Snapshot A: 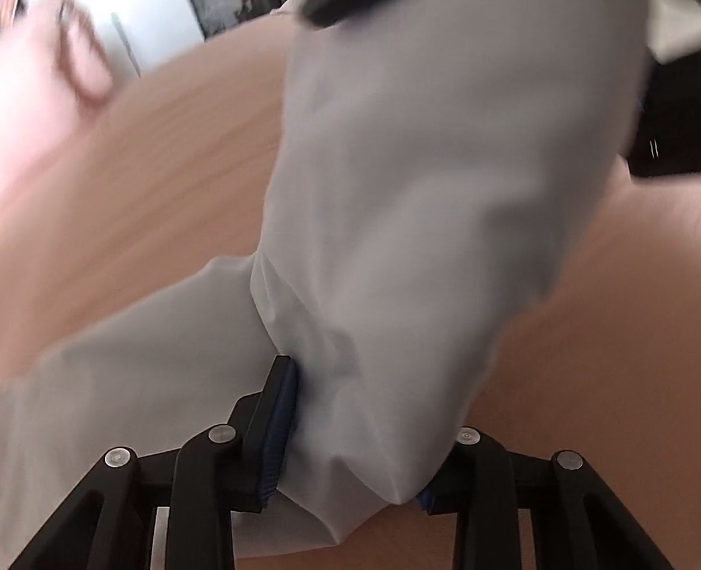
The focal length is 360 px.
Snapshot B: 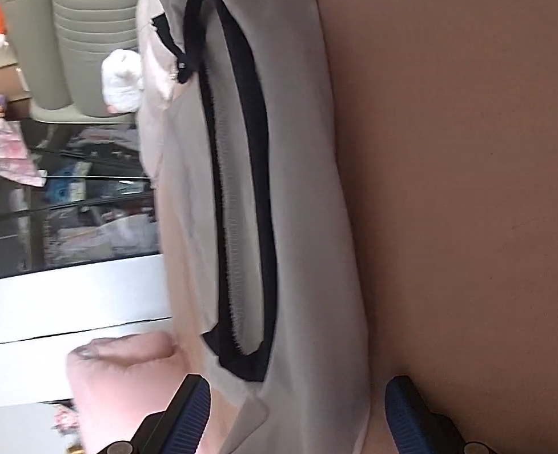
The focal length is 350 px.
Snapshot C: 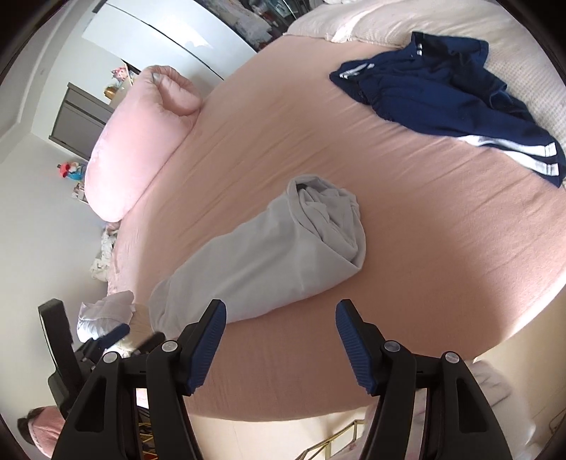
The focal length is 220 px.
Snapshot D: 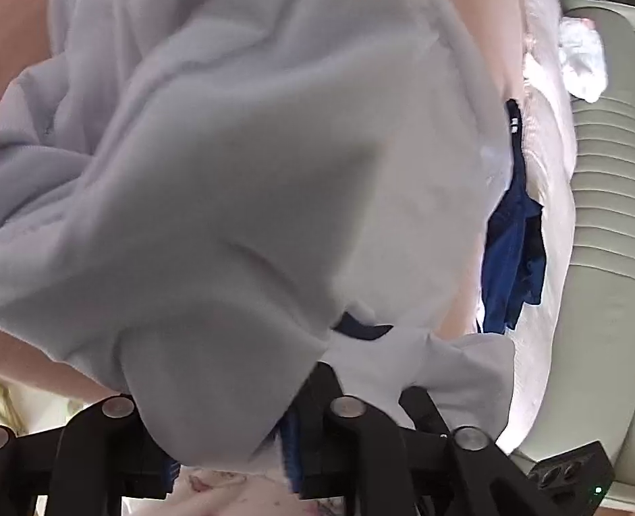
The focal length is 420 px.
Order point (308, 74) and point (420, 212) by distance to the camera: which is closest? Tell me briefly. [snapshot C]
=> point (420, 212)
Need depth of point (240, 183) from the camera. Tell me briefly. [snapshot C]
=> Roughly 39.9 cm.
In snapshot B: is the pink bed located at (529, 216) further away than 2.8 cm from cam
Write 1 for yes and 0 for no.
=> 1
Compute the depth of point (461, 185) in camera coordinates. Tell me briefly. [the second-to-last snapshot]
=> Estimated at 16.2 cm.
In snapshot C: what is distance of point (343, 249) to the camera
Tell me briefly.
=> 18.5 cm or so.
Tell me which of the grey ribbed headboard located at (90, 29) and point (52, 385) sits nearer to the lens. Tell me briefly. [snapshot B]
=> The grey ribbed headboard located at (90, 29), I think.
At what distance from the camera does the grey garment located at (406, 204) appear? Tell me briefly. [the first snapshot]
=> Approximately 6.5 cm.
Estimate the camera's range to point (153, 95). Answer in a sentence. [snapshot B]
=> It's about 81.9 cm away.
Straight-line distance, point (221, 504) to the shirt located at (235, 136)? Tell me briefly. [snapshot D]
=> 24.5 cm or so.
